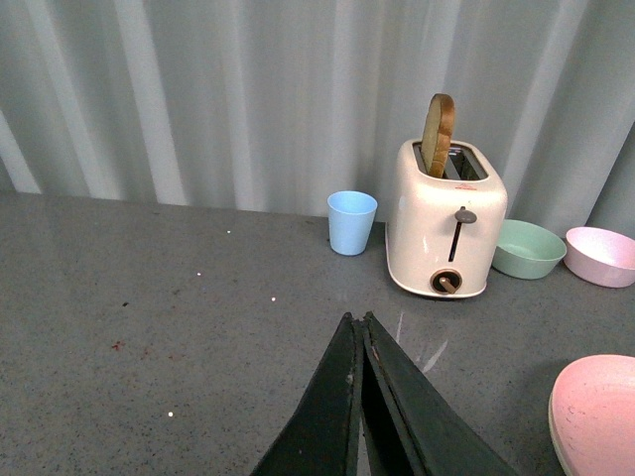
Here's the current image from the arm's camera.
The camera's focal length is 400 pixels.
Question: Which of the spot at pixel (207,156) or the spot at pixel (241,57) is the shorter distance from the camera?
Answer: the spot at pixel (241,57)

Question: what depth is the spot at pixel (224,217) at
I need it in millimetres. A rough figure will do.
Answer: 742 mm

Question: Depth-wise, the spot at pixel (163,105) or the spot at pixel (221,206): which comes first?
Answer: the spot at pixel (163,105)

Question: Give me the depth of the spot at pixel (623,228). I need it in millimetres. A rough figure will do.
Answer: 667 mm

Question: Estimate the distance between the camera and the spot at pixel (523,261). I need it in millimetres. A rough figure will do.
Answer: 581 mm

